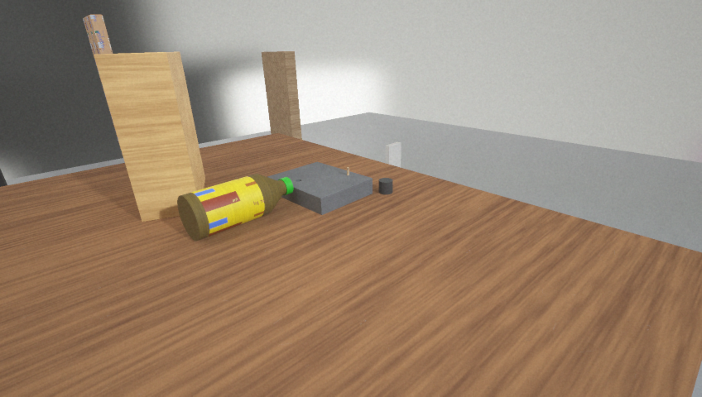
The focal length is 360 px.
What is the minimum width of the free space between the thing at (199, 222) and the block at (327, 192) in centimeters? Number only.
0.6
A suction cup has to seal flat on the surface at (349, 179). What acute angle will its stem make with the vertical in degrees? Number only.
0
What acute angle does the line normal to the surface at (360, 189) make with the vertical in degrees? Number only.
90
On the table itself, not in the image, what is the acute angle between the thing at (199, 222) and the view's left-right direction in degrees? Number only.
45
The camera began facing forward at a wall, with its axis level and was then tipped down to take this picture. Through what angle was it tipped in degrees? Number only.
23
